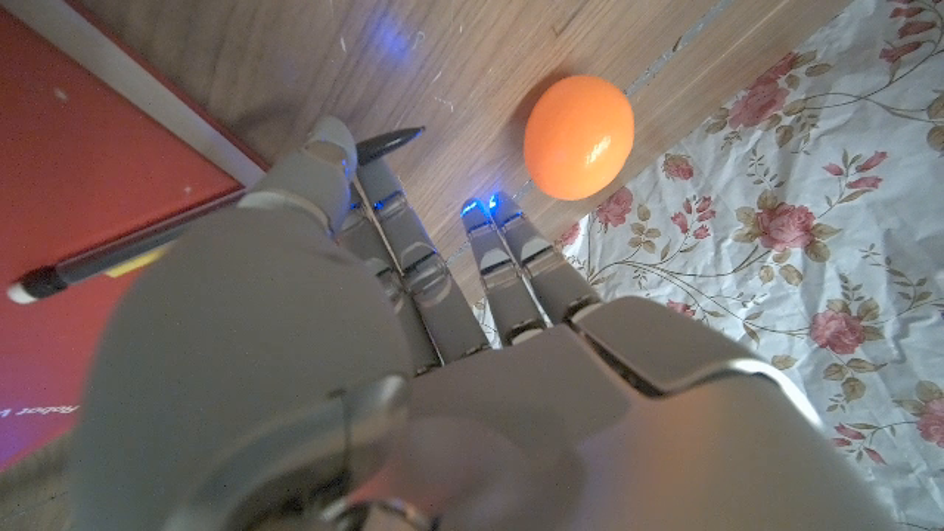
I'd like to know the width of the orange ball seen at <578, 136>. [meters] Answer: About 0.070m across.
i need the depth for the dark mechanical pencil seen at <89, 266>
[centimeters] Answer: It's about 11.9cm away.
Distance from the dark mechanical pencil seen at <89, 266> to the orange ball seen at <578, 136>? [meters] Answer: I get 0.238m.
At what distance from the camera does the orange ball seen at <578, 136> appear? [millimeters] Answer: The camera is 208mm from the orange ball seen at <578, 136>.
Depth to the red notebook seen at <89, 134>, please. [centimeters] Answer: The red notebook seen at <89, 134> sits about 9.0cm away.
